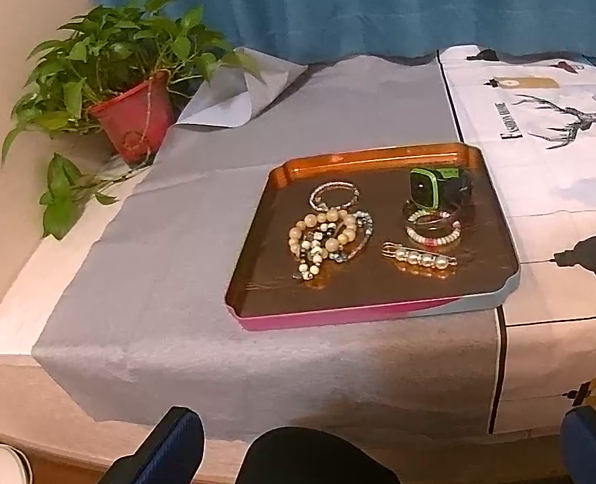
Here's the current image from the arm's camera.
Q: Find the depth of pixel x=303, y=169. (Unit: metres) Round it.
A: 0.53
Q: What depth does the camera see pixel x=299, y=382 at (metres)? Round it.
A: 0.34
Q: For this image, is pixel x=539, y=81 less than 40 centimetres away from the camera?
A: No.
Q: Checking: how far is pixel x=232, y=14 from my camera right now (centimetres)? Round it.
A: 74
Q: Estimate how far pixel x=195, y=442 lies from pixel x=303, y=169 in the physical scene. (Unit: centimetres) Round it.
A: 45
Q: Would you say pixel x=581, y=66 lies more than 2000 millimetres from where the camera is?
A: No.
